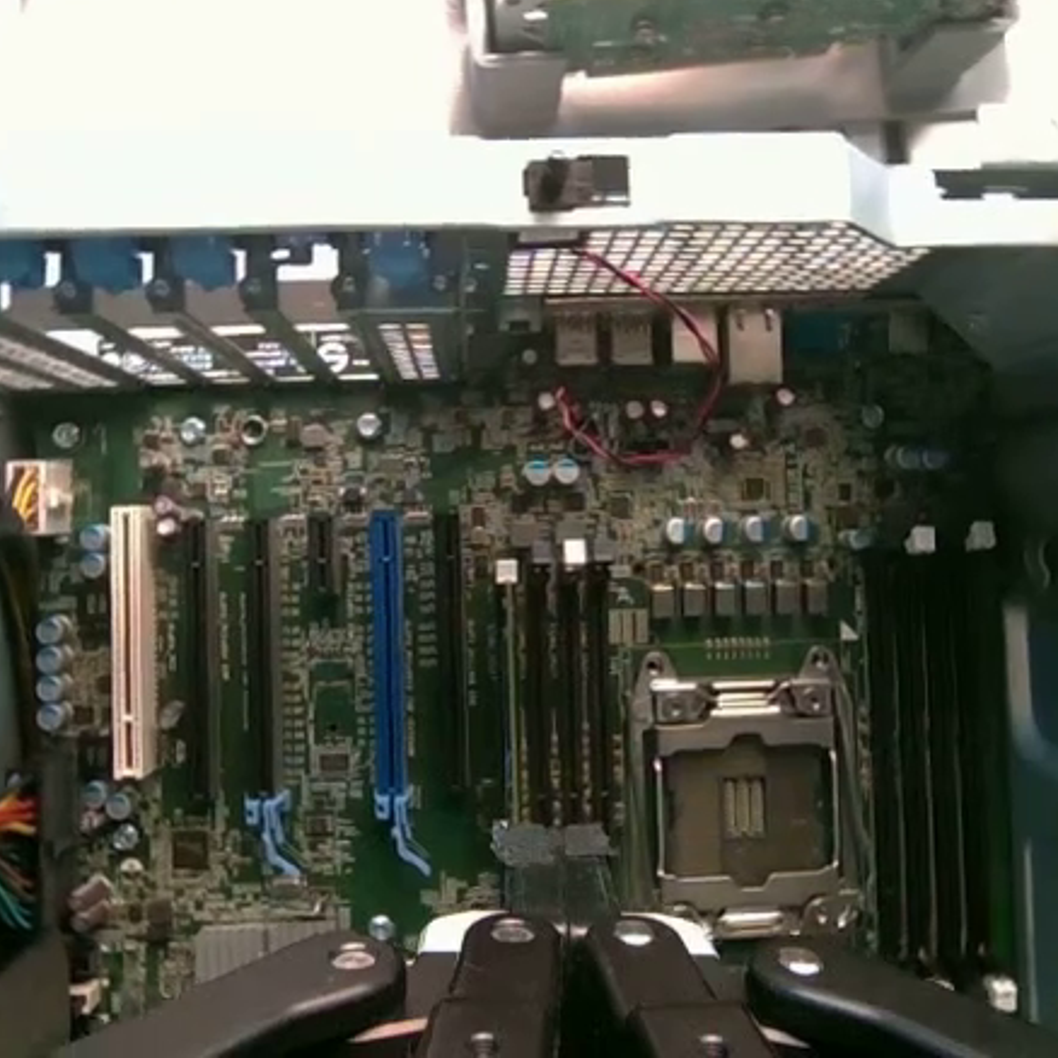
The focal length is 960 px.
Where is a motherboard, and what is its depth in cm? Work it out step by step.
Position in the image: (378, 641)
Edges: (40, 714), (866, 617)
Size in the image = √((866 - 40)² + (714 - 617)²) = 832 px
True size ≈ 27.4 cm
Depth = focal length · true size / size in the image = 960 · 27.4 / 832 = 31.6 cm
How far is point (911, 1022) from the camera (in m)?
0.079
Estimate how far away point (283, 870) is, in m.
0.301
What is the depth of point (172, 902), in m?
0.310
